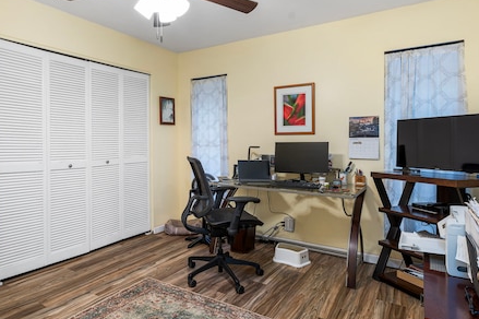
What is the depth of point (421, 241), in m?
1.33
